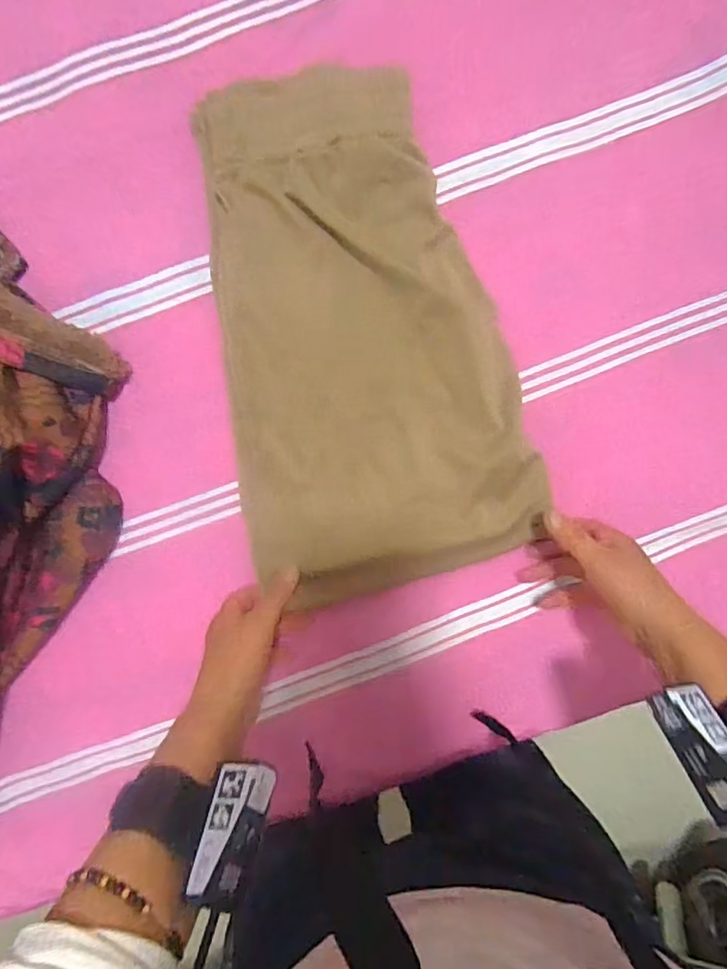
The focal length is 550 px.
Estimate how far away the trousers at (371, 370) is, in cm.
44.1
